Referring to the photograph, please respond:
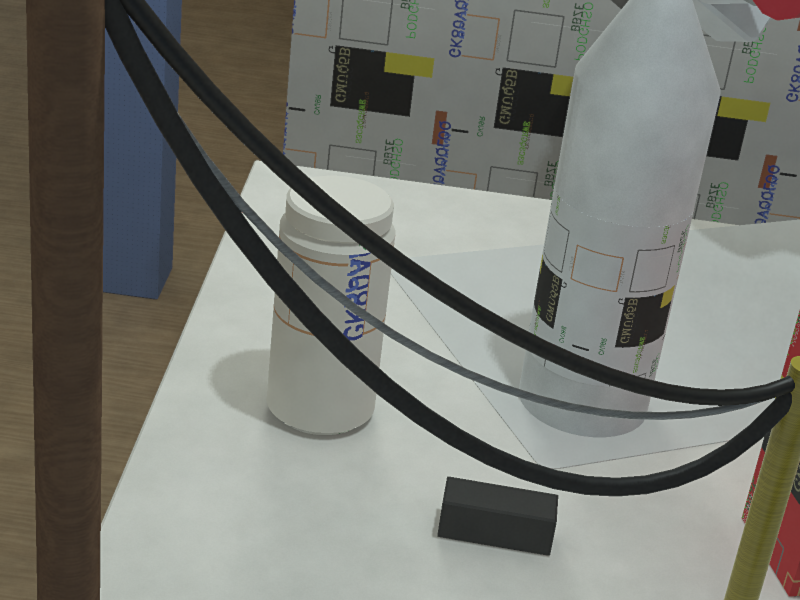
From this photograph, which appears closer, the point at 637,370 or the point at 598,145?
the point at 598,145

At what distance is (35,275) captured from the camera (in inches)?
19.94

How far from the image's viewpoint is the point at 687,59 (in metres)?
0.853

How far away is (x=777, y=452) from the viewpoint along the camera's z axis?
26.52 inches

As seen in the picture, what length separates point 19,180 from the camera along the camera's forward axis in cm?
292.5

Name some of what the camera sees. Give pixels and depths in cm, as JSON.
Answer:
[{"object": "jar", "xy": [295, 353], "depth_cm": 90.4}]

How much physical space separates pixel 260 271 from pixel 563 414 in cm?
46.0

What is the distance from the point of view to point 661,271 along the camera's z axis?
911mm

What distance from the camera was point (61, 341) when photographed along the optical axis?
0.515 m

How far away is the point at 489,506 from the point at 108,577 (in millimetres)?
217

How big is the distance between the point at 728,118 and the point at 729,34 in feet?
1.100

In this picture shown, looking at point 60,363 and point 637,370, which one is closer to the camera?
point 60,363

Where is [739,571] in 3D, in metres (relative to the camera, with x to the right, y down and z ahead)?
(0.164, 0.131, 0.710)

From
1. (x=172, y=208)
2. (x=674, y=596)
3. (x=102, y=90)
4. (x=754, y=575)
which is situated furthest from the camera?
(x=172, y=208)

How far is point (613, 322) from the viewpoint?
3.021 feet

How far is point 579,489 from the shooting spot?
64.4 cm

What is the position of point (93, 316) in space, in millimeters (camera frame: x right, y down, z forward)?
(-107, 6, 516)

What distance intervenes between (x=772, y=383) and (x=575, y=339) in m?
0.282
